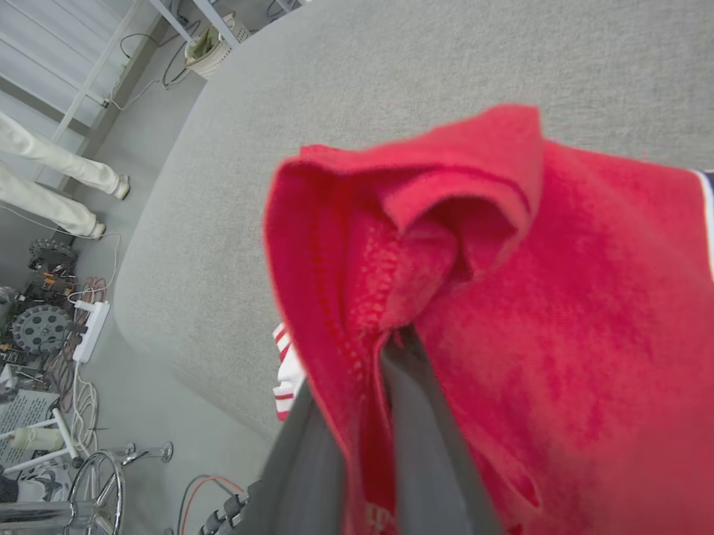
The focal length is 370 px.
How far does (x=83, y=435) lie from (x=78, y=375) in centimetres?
27.6

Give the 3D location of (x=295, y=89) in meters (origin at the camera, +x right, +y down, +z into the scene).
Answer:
(-0.064, -0.186, 0.377)

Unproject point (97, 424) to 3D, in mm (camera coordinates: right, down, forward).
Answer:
(-871, 530, 1204)

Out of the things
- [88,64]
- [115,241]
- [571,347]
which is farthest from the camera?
[88,64]

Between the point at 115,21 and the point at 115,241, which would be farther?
the point at 115,21

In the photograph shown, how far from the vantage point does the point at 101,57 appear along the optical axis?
7.719ft

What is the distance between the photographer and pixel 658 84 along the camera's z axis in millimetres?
168

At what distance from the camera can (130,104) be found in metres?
2.505

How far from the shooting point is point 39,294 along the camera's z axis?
1539 mm

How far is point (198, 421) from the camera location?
0.939 meters

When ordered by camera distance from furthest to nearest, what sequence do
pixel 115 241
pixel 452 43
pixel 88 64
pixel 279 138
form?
1. pixel 88 64
2. pixel 115 241
3. pixel 279 138
4. pixel 452 43

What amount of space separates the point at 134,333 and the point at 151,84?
2.575 meters

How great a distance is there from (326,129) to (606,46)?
203 mm

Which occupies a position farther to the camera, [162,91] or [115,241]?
[162,91]

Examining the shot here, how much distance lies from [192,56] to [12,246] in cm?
129.1

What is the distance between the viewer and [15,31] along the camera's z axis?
203.1 centimetres

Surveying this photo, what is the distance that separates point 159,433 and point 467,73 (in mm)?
1161

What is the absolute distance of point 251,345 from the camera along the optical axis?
11.90 inches

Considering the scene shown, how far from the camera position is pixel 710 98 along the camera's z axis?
153 millimetres

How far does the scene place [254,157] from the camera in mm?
377

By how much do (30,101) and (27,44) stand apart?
334 mm

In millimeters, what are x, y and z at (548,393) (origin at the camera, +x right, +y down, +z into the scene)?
(66, 43, 124)

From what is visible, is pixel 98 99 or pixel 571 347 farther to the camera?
pixel 98 99
